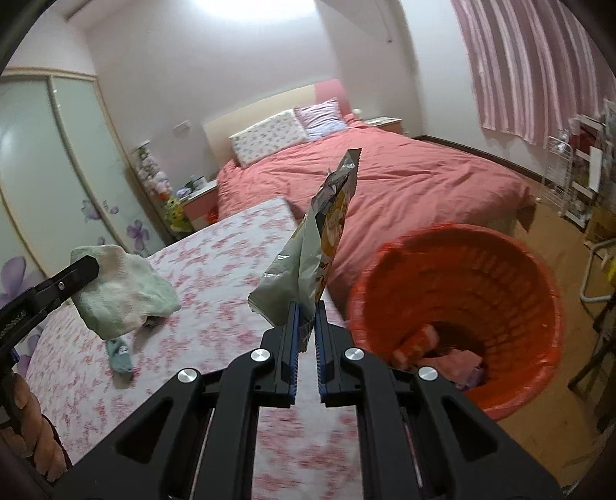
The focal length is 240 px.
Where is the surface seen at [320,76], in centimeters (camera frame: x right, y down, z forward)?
(12.4, -182.7, 200.5)

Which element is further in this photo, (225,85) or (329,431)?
(225,85)

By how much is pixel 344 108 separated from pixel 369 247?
2.064 m

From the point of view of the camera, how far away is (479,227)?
0.282 meters

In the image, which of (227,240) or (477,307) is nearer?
(477,307)

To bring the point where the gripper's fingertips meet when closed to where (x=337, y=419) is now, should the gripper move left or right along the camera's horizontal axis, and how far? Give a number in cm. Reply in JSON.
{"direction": "right", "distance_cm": 2.3}

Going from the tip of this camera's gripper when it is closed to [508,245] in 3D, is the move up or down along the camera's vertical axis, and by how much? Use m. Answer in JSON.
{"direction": "up", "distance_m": 0.045}

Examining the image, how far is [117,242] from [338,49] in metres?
2.818

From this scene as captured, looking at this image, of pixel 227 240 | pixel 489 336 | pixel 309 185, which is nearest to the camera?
pixel 489 336

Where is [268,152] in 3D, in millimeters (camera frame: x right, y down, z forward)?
(-350, -876, 1977)

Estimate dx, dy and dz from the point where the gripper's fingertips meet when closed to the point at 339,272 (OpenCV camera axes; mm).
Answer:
(90, 25, 567)

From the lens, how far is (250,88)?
189.9cm

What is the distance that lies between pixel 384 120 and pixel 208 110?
1.826 meters

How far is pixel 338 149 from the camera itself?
5.337ft

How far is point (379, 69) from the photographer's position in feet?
6.841

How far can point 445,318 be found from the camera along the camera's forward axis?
15.53 inches

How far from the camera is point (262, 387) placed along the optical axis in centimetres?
6.4

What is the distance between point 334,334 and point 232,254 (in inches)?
14.03

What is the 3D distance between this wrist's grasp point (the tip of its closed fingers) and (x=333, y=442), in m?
0.123

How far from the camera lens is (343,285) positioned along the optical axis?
0.684 meters

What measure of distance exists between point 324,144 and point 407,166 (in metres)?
0.940

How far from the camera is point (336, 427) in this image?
158 mm

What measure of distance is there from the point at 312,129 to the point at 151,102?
167.4 centimetres

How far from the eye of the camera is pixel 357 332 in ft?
0.770

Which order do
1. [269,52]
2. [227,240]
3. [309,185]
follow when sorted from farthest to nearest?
[269,52]
[309,185]
[227,240]

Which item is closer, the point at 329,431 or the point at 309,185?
the point at 329,431

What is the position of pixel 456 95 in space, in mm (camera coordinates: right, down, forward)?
(1638, -1732, 1834)
